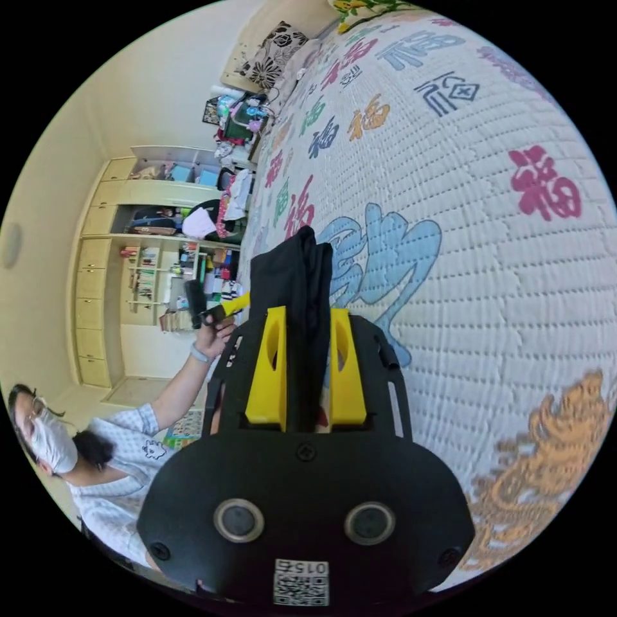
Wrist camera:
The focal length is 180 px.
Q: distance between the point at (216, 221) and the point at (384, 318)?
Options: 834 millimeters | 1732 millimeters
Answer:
1732 millimeters
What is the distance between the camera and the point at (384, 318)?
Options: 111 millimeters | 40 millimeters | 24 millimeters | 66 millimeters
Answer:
111 millimeters
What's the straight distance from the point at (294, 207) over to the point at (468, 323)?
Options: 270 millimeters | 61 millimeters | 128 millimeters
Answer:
270 millimeters
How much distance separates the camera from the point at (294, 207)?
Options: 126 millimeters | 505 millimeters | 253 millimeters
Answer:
253 millimeters
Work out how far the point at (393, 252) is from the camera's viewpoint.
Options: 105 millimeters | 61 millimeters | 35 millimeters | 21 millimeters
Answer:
105 millimeters
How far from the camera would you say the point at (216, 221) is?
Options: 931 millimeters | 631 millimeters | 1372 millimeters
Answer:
1372 millimeters
